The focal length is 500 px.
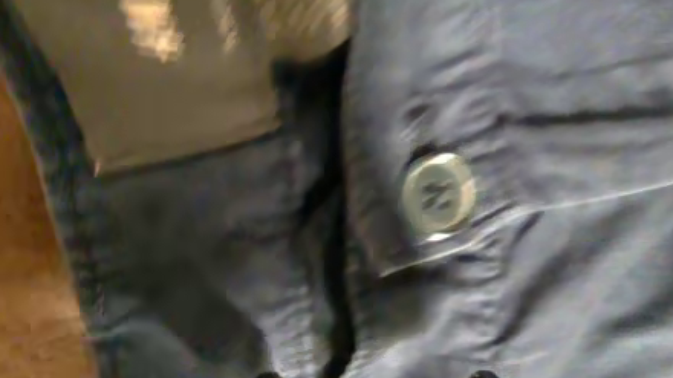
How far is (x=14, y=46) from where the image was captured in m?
0.073

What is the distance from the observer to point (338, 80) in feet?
0.315

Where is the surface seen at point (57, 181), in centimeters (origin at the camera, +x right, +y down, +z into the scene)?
(-4.2, -0.1, 7.9)

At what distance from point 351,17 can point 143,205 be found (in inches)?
1.95

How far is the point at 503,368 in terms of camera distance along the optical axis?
0.124 m

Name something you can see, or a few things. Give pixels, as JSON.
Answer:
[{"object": "metal button", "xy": [436, 195]}]

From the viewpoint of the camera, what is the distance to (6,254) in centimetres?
8.0

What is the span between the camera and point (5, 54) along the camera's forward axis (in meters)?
0.073

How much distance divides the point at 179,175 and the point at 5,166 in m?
0.025

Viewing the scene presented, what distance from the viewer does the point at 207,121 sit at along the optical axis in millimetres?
86

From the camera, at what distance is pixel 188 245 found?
3.54 inches

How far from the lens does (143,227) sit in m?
0.087

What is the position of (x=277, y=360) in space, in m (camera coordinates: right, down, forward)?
(-0.012, 0.035, 0.100)

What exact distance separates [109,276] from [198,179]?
2.2cm

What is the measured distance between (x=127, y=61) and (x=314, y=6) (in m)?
0.032
